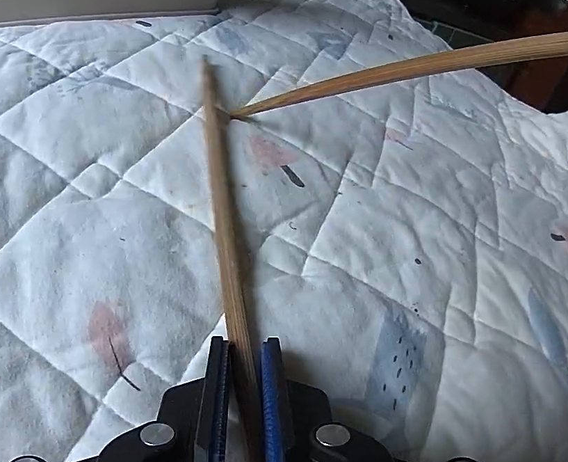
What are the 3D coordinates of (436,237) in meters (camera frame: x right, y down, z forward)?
(0.074, 0.003, 0.198)

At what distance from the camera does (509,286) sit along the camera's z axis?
0.628ft

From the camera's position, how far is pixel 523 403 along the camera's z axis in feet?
0.47

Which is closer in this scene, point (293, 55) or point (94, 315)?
point (94, 315)

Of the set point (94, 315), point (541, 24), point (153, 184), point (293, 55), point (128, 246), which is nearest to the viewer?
point (94, 315)

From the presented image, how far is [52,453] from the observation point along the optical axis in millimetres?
90

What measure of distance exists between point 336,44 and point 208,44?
0.400ft

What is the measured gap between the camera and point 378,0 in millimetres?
509

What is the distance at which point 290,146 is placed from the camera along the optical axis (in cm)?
21.2

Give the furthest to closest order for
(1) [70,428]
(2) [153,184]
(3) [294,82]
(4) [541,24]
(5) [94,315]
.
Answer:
(4) [541,24] > (3) [294,82] > (2) [153,184] > (5) [94,315] > (1) [70,428]

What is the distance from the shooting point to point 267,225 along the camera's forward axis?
169 millimetres

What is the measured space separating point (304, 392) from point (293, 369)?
2.9 centimetres

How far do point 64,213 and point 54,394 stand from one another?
0.229 feet

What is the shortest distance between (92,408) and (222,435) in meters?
0.05

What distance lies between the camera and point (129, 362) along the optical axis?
0.12m

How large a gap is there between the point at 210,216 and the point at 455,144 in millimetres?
194

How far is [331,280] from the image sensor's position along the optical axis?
0.16 m

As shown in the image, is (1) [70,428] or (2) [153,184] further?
(2) [153,184]

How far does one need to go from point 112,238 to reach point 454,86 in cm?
34.4

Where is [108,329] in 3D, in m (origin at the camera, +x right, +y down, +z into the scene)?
(-0.053, 0.030, 0.120)

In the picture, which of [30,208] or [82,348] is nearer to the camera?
[82,348]

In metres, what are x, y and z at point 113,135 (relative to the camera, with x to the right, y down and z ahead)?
(-0.076, -0.044, 0.180)

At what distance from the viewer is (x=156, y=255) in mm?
142
